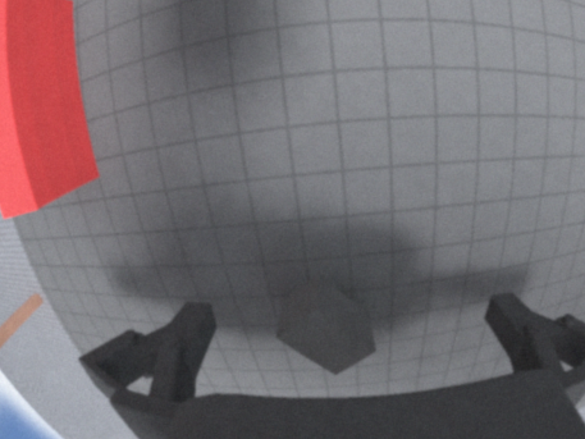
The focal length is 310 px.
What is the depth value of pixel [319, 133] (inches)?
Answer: 3.4 inches
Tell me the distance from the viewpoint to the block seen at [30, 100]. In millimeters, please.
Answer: 64 millimeters
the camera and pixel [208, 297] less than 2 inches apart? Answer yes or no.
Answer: No
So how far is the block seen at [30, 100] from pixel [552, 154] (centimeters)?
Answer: 17.3 centimeters
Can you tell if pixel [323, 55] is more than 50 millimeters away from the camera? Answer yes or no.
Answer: Yes
